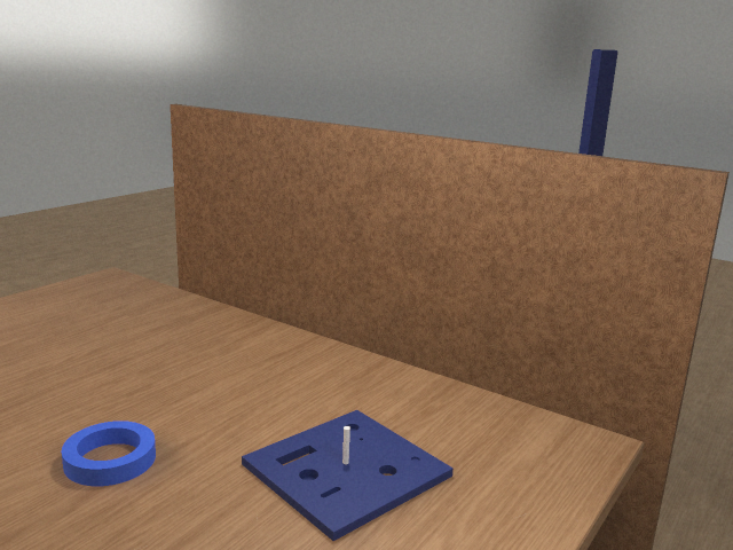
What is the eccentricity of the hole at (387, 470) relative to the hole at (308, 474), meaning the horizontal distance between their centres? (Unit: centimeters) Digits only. 9.8
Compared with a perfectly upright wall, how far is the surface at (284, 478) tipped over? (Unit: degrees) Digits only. 90
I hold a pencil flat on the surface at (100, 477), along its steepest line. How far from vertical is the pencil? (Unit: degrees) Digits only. 0
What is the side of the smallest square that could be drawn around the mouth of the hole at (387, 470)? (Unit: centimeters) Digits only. 2.3
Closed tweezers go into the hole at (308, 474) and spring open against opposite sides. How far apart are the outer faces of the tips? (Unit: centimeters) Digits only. 2.4
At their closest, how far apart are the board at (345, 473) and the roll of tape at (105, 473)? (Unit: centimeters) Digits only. 11.1
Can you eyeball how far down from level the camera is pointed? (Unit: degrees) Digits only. 19
